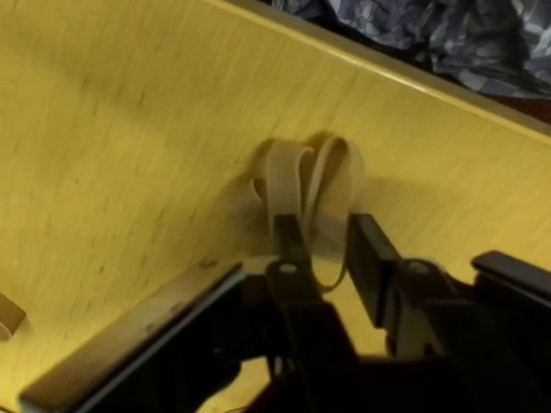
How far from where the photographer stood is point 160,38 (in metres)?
0.163

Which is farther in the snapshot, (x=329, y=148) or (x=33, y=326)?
(x=33, y=326)

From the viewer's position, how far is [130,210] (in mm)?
199

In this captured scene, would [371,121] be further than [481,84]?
No

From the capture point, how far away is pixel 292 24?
0.558 feet

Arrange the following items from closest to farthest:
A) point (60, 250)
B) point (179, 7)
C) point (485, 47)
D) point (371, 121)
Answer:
point (179, 7) → point (371, 121) → point (60, 250) → point (485, 47)

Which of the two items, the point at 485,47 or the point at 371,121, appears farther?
the point at 485,47

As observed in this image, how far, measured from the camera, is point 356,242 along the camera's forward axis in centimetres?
16.5

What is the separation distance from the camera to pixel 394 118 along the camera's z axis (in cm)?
18.3

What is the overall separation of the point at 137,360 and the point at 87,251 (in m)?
0.130

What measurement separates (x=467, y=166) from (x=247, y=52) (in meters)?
0.096

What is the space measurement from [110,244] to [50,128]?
56 millimetres

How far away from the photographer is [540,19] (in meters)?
0.217

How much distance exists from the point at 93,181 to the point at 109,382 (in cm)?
12.1

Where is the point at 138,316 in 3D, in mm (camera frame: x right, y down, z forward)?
(-30, 24, 106)

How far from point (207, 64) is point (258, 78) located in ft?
0.060

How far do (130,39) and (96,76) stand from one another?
0.019 meters

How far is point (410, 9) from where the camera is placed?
28.7cm

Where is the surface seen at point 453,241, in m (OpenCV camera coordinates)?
(0.075, 0.015, 0.214)

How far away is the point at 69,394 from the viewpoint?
8.1 centimetres

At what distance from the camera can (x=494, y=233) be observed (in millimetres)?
213

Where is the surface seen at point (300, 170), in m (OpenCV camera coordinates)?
(0.009, -0.014, 0.188)

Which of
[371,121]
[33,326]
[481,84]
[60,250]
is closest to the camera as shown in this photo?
[371,121]
